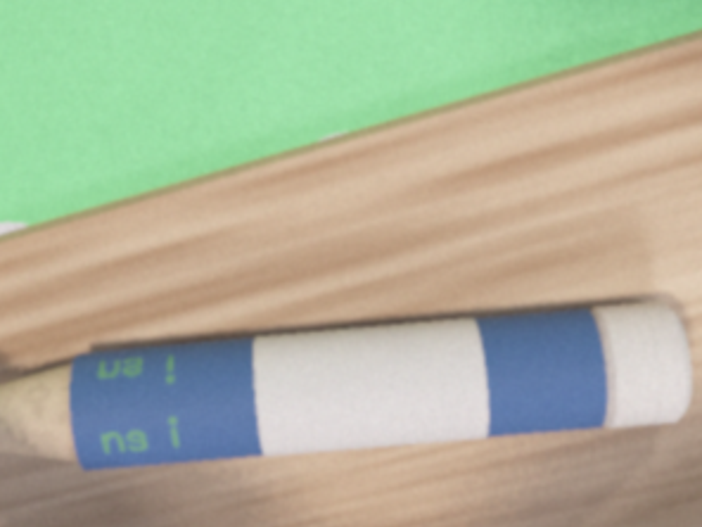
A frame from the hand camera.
point [58, 281] observed depth: 129 millimeters
the marker at [330, 390] depth value: 125 millimeters
viewer distance to point [131, 312]: 133 millimeters
point [563, 169] distance from lens: 126 millimeters
sensor-to-point [401, 302] distance: 134 millimeters
